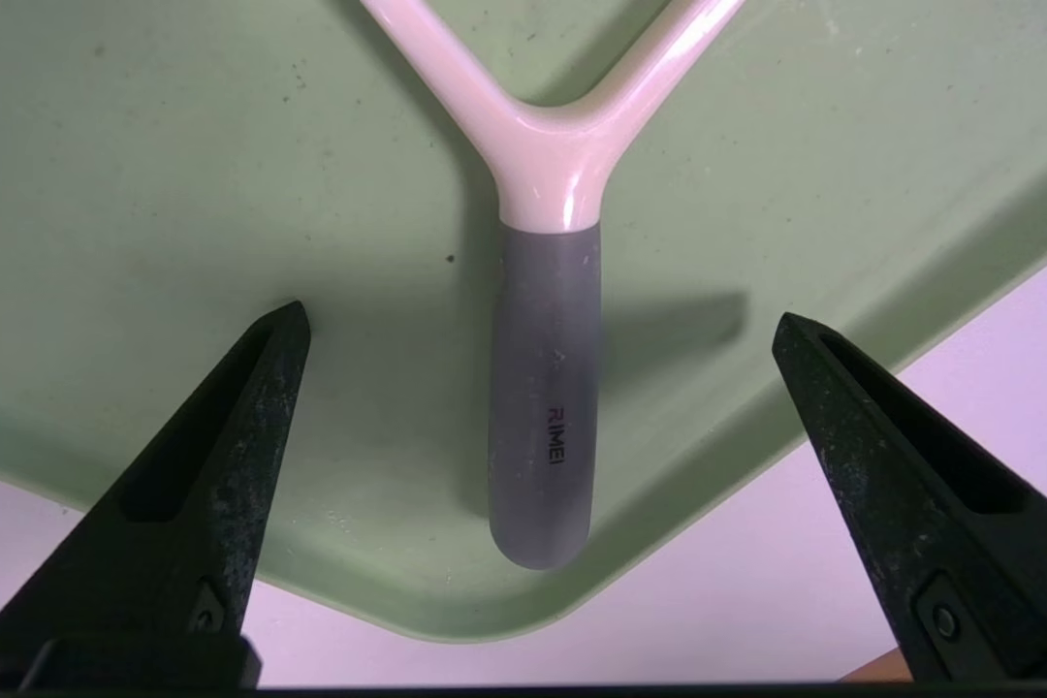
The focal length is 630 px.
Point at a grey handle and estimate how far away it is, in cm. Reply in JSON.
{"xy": [548, 313], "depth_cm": 10.5}
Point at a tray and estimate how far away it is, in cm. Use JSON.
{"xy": [173, 163], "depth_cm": 10.3}
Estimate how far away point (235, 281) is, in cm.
11.5
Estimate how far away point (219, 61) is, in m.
0.095
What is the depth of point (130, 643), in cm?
6.0
